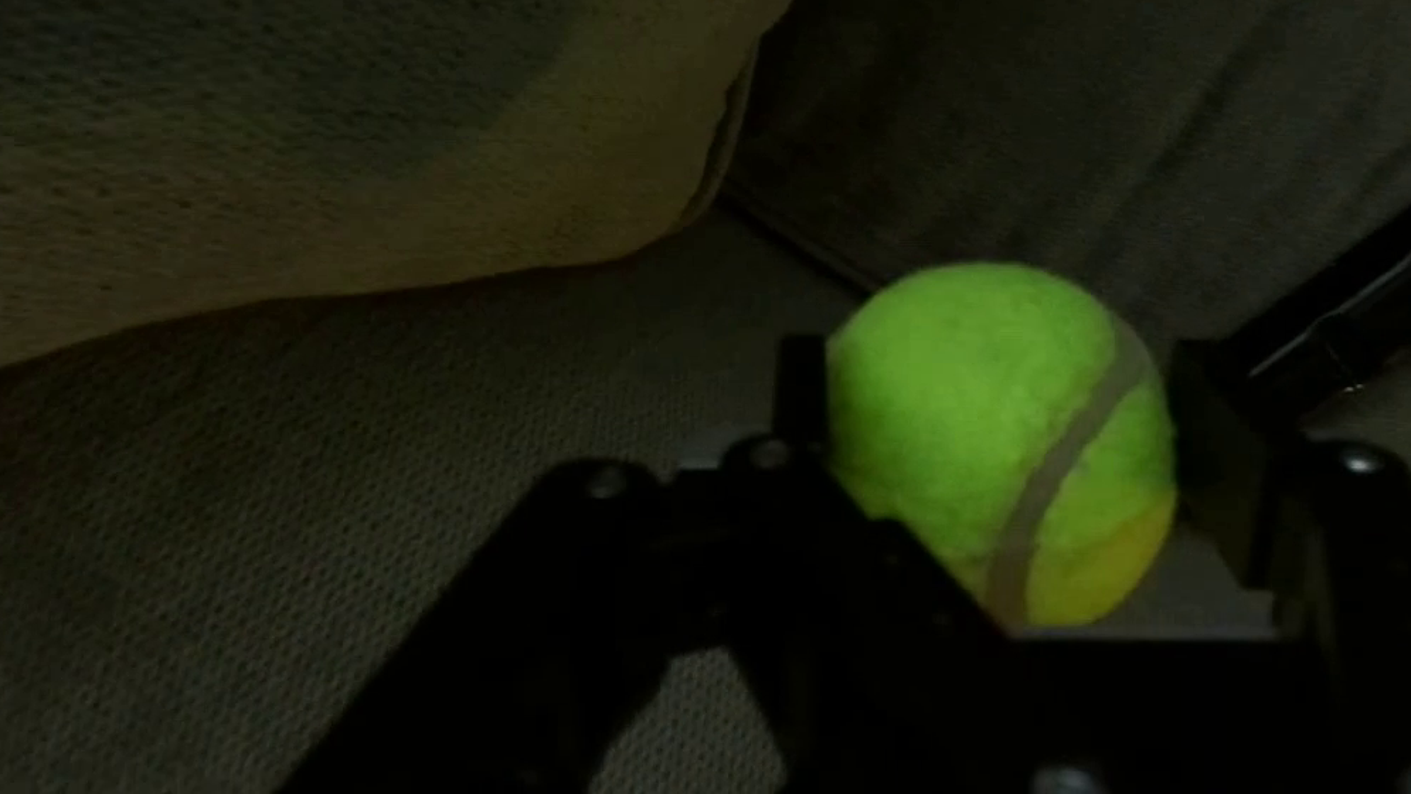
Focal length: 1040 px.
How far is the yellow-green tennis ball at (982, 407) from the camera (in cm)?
15.9
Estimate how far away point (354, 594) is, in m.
0.250
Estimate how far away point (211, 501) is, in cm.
24.9
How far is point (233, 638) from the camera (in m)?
0.240
